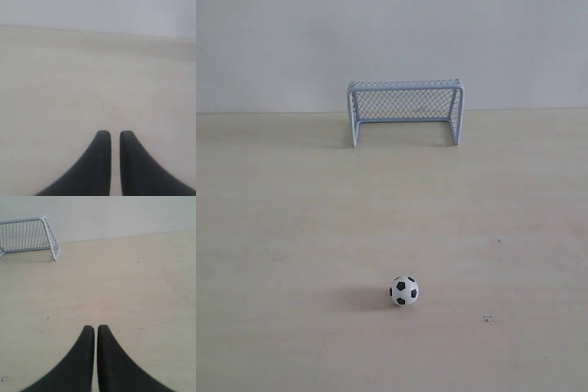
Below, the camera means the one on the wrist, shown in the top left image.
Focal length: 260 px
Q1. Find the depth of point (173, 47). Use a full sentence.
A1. Looking through the camera, point (173, 47) is about 61.8 centimeters away.

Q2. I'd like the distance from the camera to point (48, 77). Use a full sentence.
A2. From where the picture was taken, point (48, 77) is about 49.3 centimeters away.

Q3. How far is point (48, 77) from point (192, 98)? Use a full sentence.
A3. Point (48, 77) and point (192, 98) sit about 26.9 centimeters from each other.

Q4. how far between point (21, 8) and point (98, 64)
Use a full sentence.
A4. Point (21, 8) and point (98, 64) sit about 27.6 centimeters from each other.

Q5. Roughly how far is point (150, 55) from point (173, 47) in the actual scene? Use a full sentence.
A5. The straight-line distance between point (150, 55) and point (173, 47) is 8.1 centimeters.

